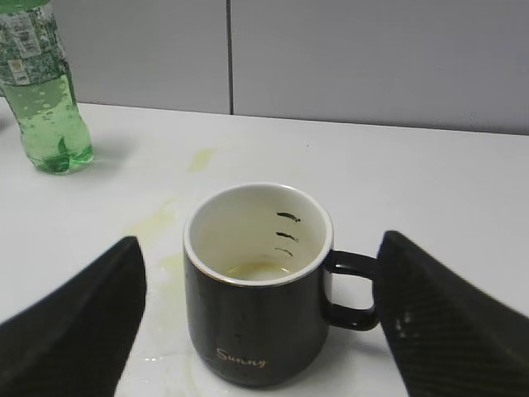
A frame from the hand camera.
The distance separating the bottle @ x=35, y=76 from the fingertips is 30.8 centimeters.
